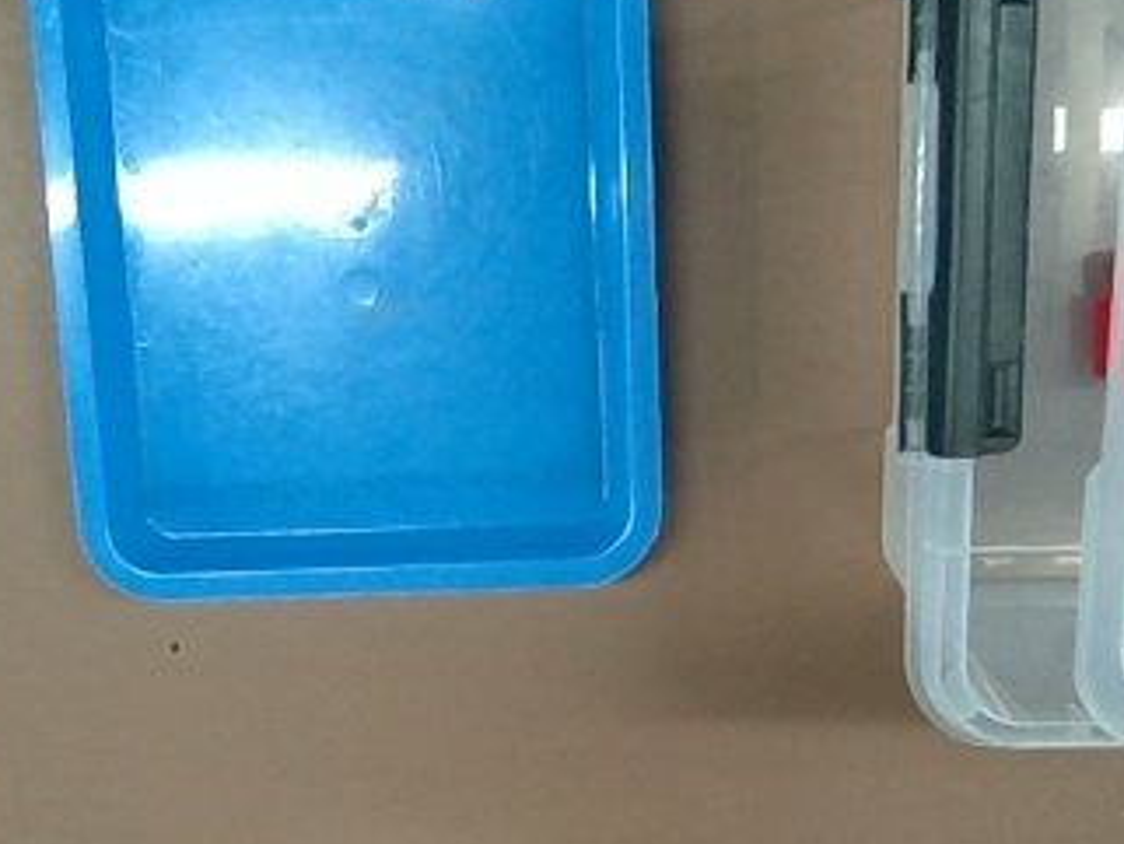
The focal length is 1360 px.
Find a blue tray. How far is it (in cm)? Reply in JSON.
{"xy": [344, 43], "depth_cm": 60.0}
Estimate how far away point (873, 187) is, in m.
0.61
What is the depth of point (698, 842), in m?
0.66
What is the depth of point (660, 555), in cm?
63.6
